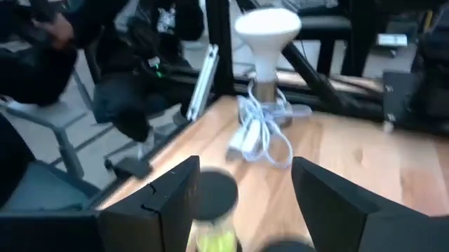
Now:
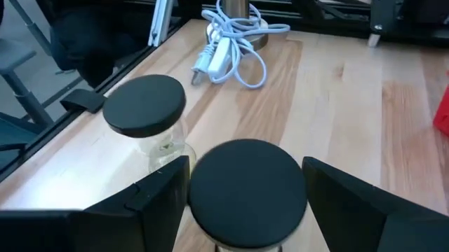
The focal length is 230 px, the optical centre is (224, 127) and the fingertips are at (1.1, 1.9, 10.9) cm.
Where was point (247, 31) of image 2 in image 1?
[275, 115]
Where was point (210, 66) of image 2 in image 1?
[244, 146]
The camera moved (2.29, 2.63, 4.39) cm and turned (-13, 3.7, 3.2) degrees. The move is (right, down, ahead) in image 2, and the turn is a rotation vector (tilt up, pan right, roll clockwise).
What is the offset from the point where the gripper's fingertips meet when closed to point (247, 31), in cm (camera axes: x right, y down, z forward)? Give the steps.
In image 1: (275, 115)
Lens distortion: small
With the camera's turn undone = (275, 115) rotated by (13, -3.7, -3.2) degrees = (259, 59)
Disparity in y = 59 − 31 = 28 px
Pixels from centre = 59 − 127 = -68 px
Depth = (focal length × move down − pixels from centre × move ahead) ÷ disparity = (230 × 2.63 − (-68) × 4.39) ÷ 28 = (604.9 − (-298.52)) ÷ 28 = 903.42 ÷ 28 = 32.3 cm
Right of the camera ≈ 3.2 cm
Down from the camera ≈ -13.7 cm
From the fingertips = (right, down, depth) − fingertips = (3.2, -13.7, 32.3) − (1.1, 1.9, 10.9) = (2.1, -15.6, 21.4) cm
If I closed now, would that point be between the fingertips? no
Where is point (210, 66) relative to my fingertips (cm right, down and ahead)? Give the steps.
In image 1: (244, 146)
Lens distortion: small
With the camera's turn undone = (244, 146) rotated by (13, -3.7, -3.2) degrees = (229, 93)
Disparity in y = 93 − 66 = 27 px
Pixels from centre = 93 − 127 = -34 px
Depth = (focal length × move down − pixels from centre × move ahead) ÷ disparity = (230 × 2.63 − (-34) × 4.39) ÷ 27 = (604.9 − (-149.26)) ÷ 27 = 754.16 ÷ 27 = 27.9 cm
Right of the camera = (x − centre x) × depth ÷ focal length = (210 − 224) × 27.9 ÷ 230 = -1.7 cm
Down from the camera = (y − centre y) × depth ÷ focal length = (66 − 127) × 27.9 ÷ 230 = -7.4 cm
From the fingertips = (right, down, depth) − fingertips = (-1.7, -7.4, 27.9) − (1.1, 1.9, 10.9) = (-2.8, -9.3, 17.0) cm
If I closed now, would that point be between the fingertips? no
